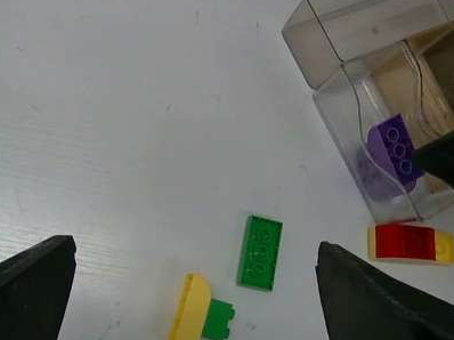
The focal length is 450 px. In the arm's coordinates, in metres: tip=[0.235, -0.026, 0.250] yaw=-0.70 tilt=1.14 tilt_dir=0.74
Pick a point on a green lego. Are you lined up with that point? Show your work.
Green lego: pixel (258, 264)
Going straight down, the gripper lands at: (126, 284)
Gap right in the image ~ 0.114 m
Gap up in the image ~ 0.020 m
Image right, in the arm's axes = (cos(yaw), sin(yaw)) = (cos(-0.70), sin(-0.70)) = (0.765, -0.644)
Image up, in the arm's axes = (-sin(yaw), cos(yaw)) = (0.644, 0.765)
Move = gap right * image right + gap up * image up = 0.114 * (0.765, -0.644) + 0.020 * (0.644, 0.765) = (0.100, -0.058) m
New position = tip + move = (0.235, -0.026) + (0.100, -0.058) = (0.335, -0.084) m
Length of the move = sqrt(0.100**2 + (-0.058)**2) = 0.116 m
Lined up (within 0.02 m)? 0.116 >= 0.02, so no
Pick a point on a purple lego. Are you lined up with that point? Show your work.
Purple lego: pixel (391, 132)
Going straight down, the gripper lands at: (126, 284)
Gap right in the image ~ 0.228 m
Gap up in the image ~ 0.140 m
Image right, in the arm's axes = (cos(yaw), sin(yaw)) = (cos(-0.70), sin(-0.70)) = (0.765, -0.644)
Image up, in the arm's axes = (-sin(yaw), cos(yaw)) = (0.644, 0.765)
Move = gap right * image right + gap up * image up = 0.228 * (0.765, -0.644) + 0.140 * (0.644, 0.765) = (0.265, -0.040) m
New position = tip + move = (0.235, -0.026) + (0.265, -0.040) = (0.500, -0.066) m
Length of the move = sqrt(0.265**2 + (-0.040)**2) = 0.268 m
Lined up (within 0.02 m)? 0.268 >= 0.02, so no
